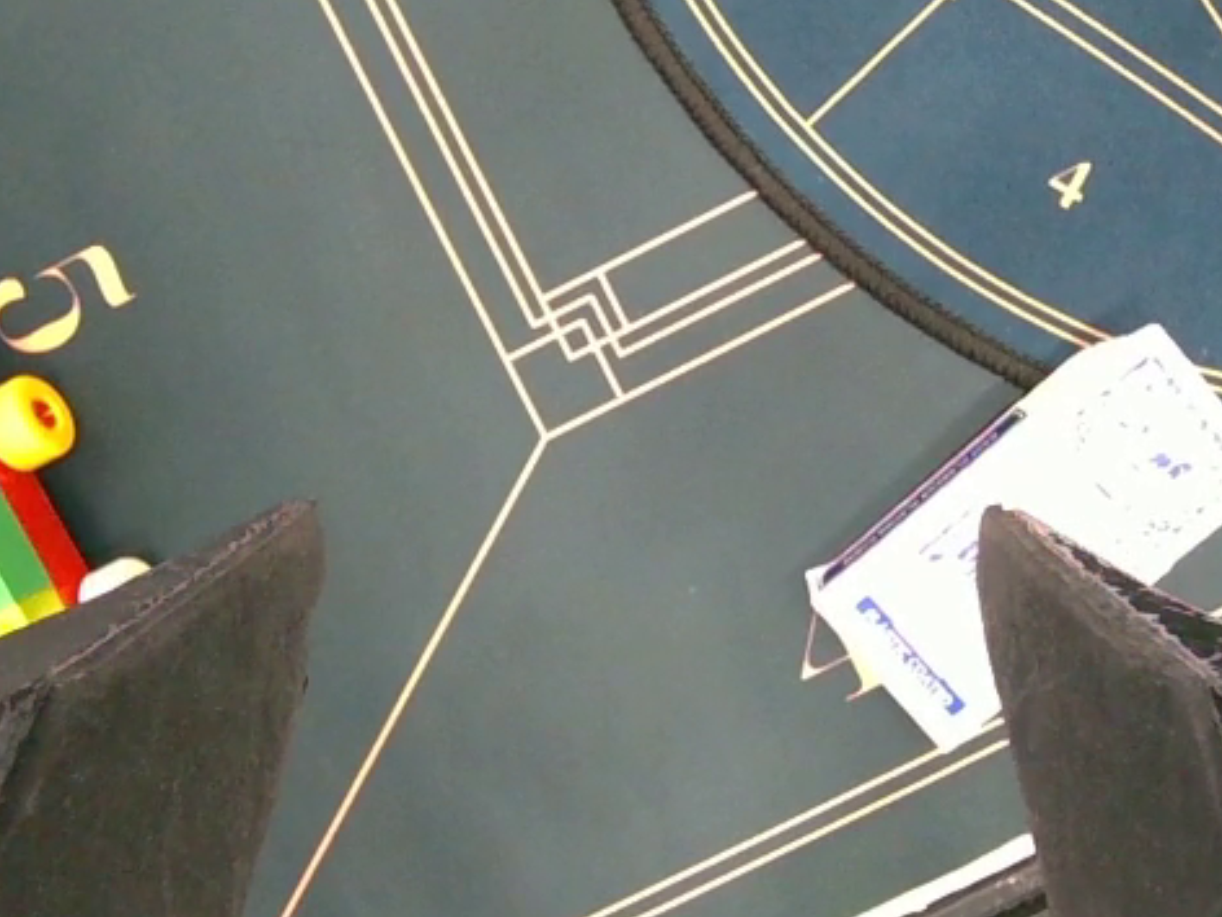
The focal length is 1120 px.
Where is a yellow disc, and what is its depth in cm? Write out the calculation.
Position in the image: (24, 418)
Endpoints: (5, 384), (45, 465)
Size in pixels = √((45 − 5)² + (465 − 384)²) = 90 px
Real size ≈ 2.7 cm
Depth = focal length × real size / size in pixels = 1120 × 2.7 / 90 = 33.6 cm
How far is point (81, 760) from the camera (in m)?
0.089
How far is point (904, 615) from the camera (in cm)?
34.0
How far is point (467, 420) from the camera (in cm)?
35.5
